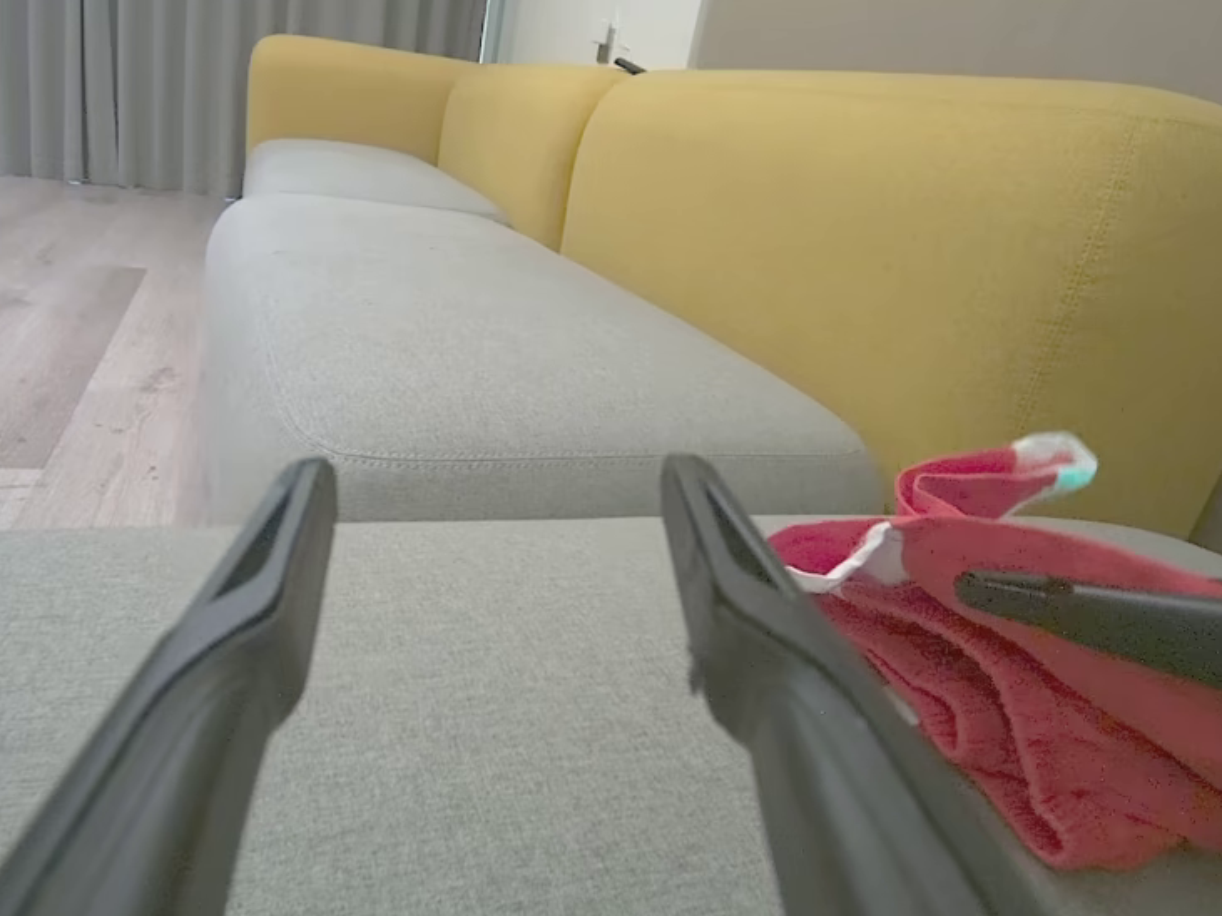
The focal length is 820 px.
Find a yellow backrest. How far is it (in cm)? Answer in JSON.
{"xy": [995, 253], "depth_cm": 69.9}
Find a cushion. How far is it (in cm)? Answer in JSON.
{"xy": [430, 353], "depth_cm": 70.3}
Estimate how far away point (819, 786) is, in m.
0.065
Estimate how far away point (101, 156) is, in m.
3.329
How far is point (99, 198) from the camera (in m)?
3.062
